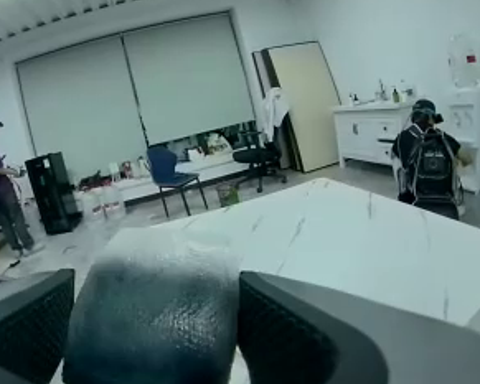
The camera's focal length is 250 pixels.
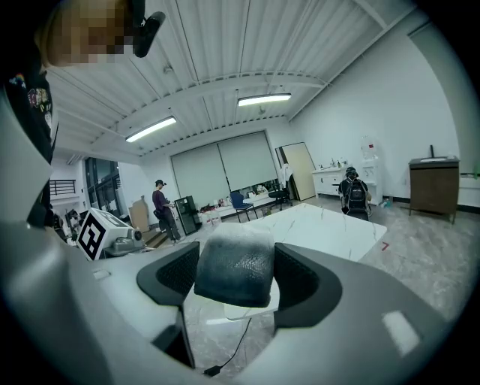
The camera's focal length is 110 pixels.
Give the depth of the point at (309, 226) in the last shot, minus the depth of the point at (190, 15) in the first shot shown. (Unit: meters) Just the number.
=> -2.60
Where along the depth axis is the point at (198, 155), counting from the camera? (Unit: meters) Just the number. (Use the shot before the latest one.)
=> 3.73
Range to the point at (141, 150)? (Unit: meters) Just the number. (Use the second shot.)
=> 3.04
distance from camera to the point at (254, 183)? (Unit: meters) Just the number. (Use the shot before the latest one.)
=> 3.41
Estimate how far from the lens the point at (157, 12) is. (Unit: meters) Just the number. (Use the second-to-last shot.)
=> 2.93
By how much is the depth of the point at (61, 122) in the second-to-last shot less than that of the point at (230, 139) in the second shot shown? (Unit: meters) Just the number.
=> 0.85
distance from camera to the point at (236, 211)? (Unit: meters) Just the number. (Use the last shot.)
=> 3.74
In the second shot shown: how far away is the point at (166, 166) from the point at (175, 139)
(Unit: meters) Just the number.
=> 1.01
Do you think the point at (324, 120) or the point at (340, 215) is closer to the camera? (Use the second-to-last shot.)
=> point at (340, 215)
